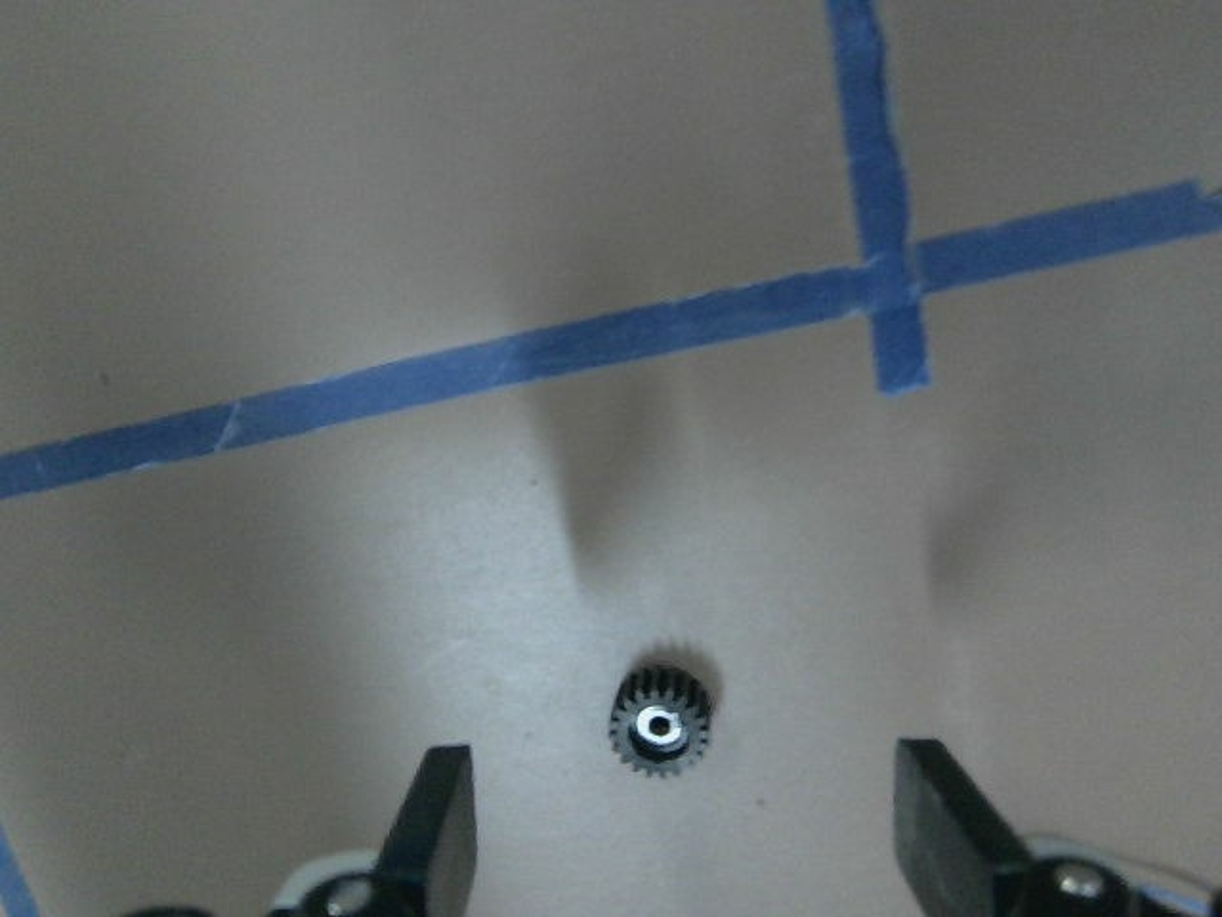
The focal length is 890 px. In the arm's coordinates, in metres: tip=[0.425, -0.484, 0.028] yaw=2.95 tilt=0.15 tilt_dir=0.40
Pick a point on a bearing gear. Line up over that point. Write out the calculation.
Bearing gear: pixel (661, 726)
Spot straight below the gripper: (687, 701)
Error right in the image ≈ -0.006 m
Error up in the image ≈ -0.006 m
Image right, in the arm's axes = (cos(yaw), sin(yaw)) = (cos(2.95), sin(2.95)) = (-0.982, 0.190)
Image up, in the arm's axes = (-sin(yaw), cos(yaw)) = (-0.190, -0.982)
Move = error right · image right + error up · image up = -0.006 · (-0.982, 0.190) + (-0.006) · (-0.190, -0.982) = (0.007, 0.005) m
Goal = tip + move = (0.425, -0.484) + (0.007, 0.005) = (0.432, -0.479) m
Distance to move = √(0.007² + 0.005²) = 0.009 m
Lined up to begin with (within 0.02 m)? 0.009 < 0.02, so yes
